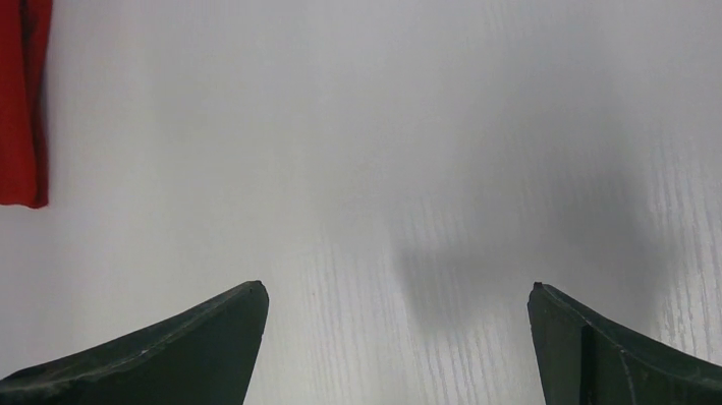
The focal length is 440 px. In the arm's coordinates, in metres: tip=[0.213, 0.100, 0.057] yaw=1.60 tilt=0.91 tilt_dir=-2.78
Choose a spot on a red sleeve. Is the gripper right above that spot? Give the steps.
Red sleeve: at (12, 147)
Going straight down, the gripper lands at: (435, 279)
Gap right in the picture ≈ -0.292 m
Gap up in the picture ≈ 0.078 m
Picture right, in the arm's axes = (cos(yaw), sin(yaw)) = (cos(1.60), sin(1.60)) = (-0.029, 1.000)
Picture up, in the arm's axes = (-sin(yaw), cos(yaw)) = (-1.000, -0.029)
Move = gap right × picture right + gap up × picture up = -0.292 × (-0.029, 1.000) + 0.078 × (-1.000, -0.029) = (-0.070, -0.294) m
Target = tip + move = (0.213, 0.100) + (-0.070, -0.294) = (0.143, -0.194) m
Distance to move = √((-0.070)² + (-0.294)²) = 0.302 m
Lined up (within 0.02 m)? 0.302 ≥ 0.02, so no
